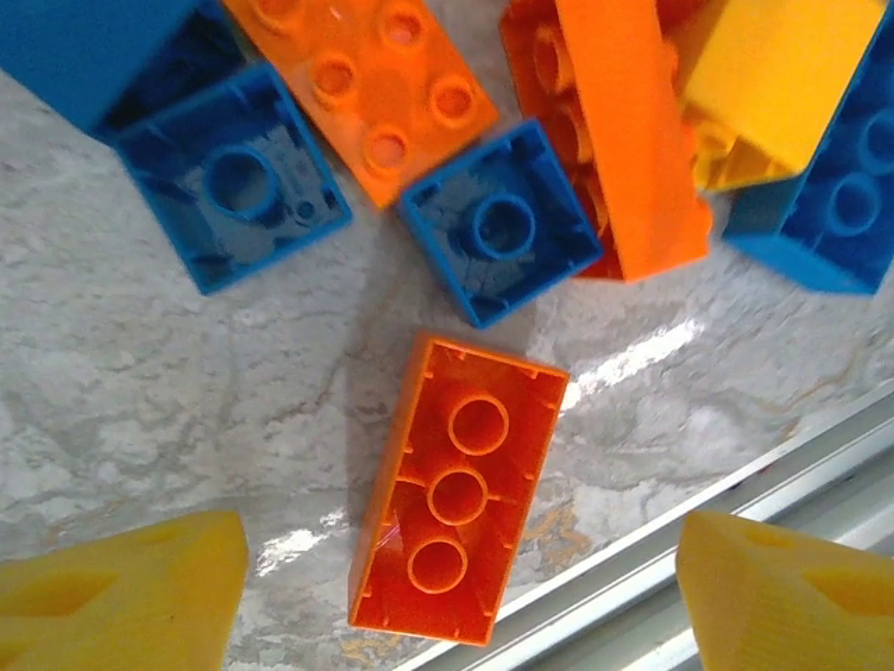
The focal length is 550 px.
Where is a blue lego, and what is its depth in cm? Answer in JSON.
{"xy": [500, 227], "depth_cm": 11.8}
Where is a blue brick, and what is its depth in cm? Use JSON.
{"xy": [106, 63], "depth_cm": 8.6}
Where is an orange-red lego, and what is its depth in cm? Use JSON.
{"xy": [380, 77], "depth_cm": 10.5}
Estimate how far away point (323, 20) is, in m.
0.101
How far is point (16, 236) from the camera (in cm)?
11.4
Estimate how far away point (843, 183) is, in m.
0.123
